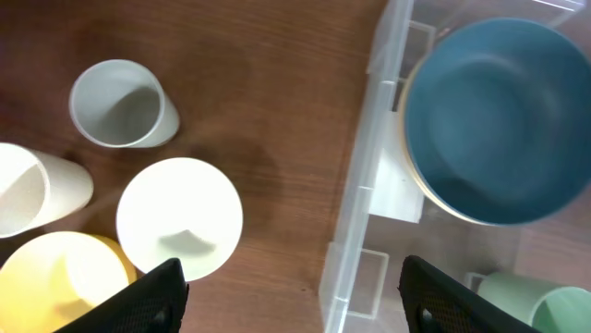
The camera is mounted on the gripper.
[INFO] TCP advance needed to reach the green cup seen at 550,305: 0.144 metres
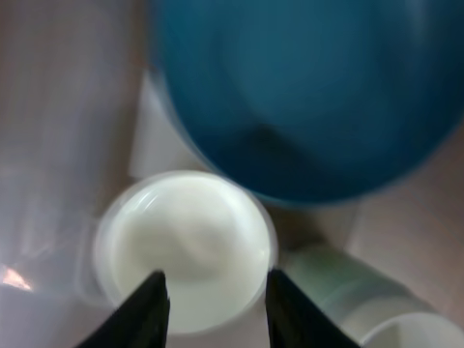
[INFO] TCP advance needed to reach the white cup seen at 186,227: 0.145 metres
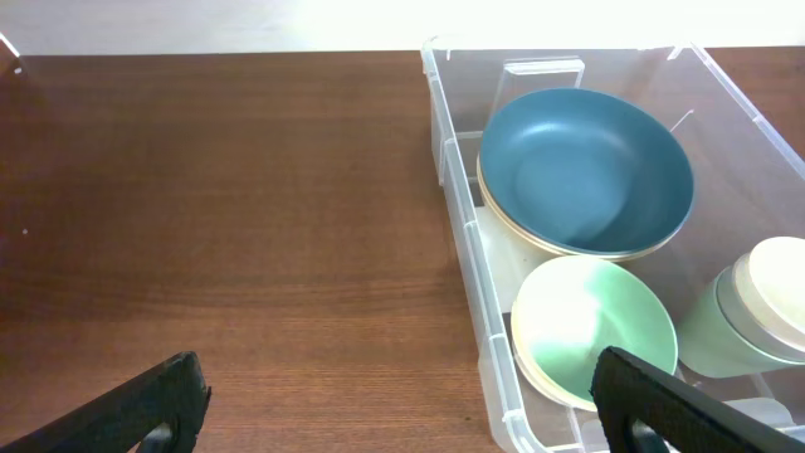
[INFO] TCP advance needed to reach the blue bowl seen at 585,165: 0.366 metres
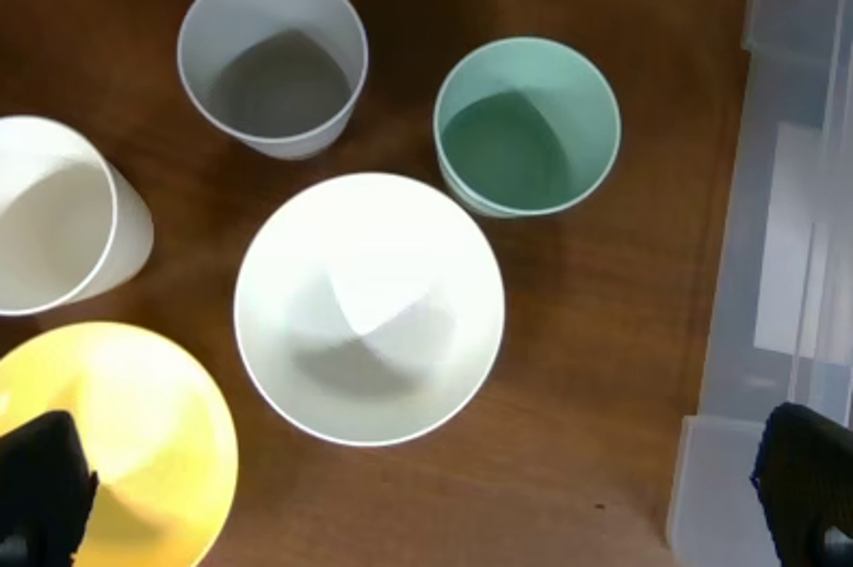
[INFO] TCP advance needed to reach the white cup seen at 31,217: 0.229 metres
